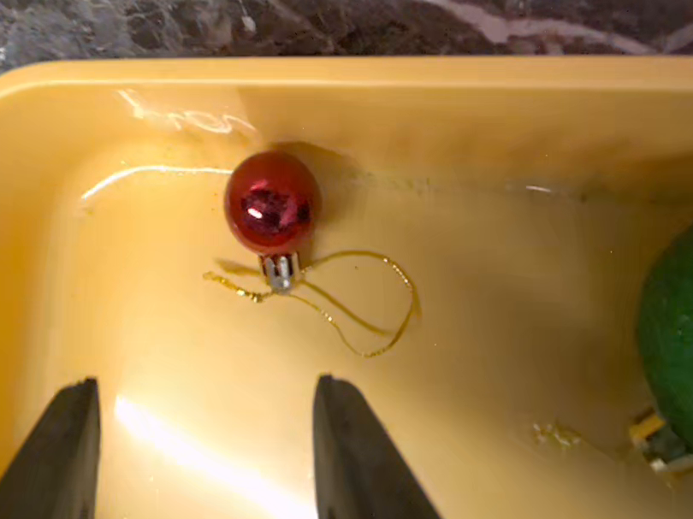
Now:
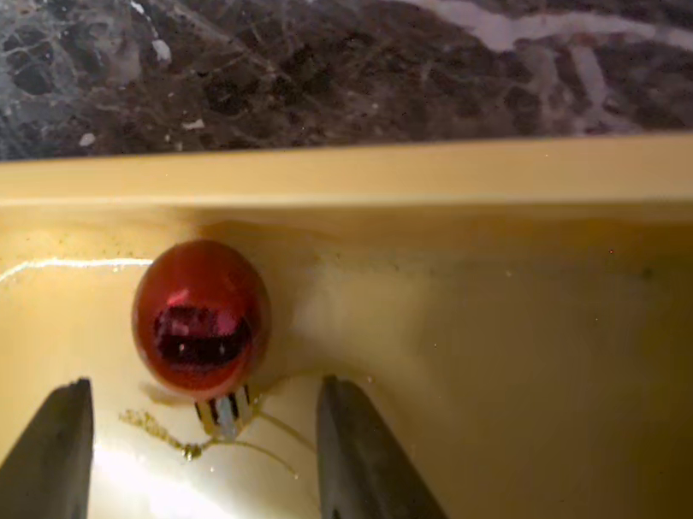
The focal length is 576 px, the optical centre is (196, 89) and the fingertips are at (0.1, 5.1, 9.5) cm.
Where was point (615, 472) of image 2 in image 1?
[548, 330]
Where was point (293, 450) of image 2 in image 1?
[326, 305]
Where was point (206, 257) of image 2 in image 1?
[279, 161]
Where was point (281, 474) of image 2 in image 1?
[317, 318]
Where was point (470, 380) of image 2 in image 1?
[455, 264]
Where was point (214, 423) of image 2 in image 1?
[275, 278]
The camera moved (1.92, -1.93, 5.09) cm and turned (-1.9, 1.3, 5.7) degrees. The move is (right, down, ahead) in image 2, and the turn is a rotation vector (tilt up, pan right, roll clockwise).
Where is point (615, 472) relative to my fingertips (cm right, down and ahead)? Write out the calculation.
In image 1: (548, 330)
Lens distortion: small
With the camera's turn undone = (548, 330) rotated by (1.9, -1.3, -5.7) degrees = (547, 270)
Shift in y = 270 - 472 = -202 px
Pixels from centre = 270 - 89 = 181 px
Depth = (focal length · move down - pixels from centre · move ahead) / shift = (576 · (-1.93) - 181 · 5.09) / (-202) = (-1111.68 - 921.29) / (-202) = -2032.97 / (-202) = 10.1 cm
Right of the camera ≈ 7.4 cm
Down from the camera ≈ 6.3 cm
From the fingertips = (right, down, depth) - fingertips = (7.4, 6.3, 10.1) - (0.1, 5.1, 9.5) = (7.3, 1.2, 0.6) cm
Is that point where the fingertips would close? no
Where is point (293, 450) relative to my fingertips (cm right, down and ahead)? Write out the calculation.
In image 1: (326, 305)
Lens distortion: small
With the camera's turn undone = (326, 305) rotated by (1.9, -1.3, -5.7) degrees = (330, 269)
Shift in y = 269 - 450 = -181 px
Pixels from centre = 269 - 89 = 180 px
Depth = (focal length · move down - pixels from centre · move ahead) / shift = (576 · (-1.93) - 180 · 5.09) / (-181) = (-1111.68 - 916.2) / (-181) = -2027.88 / (-181) = 11.2 cm
Right of the camera ≈ 1.9 cm
Down from the camera ≈ 6.5 cm
From the fingertips = (right, down, depth) - fingertips = (1.9, 6.5, 11.2) - (0.1, 5.1, 9.5) = (1.8, 1.4, 1.7) cm
Is that point where the fingertips would close? no
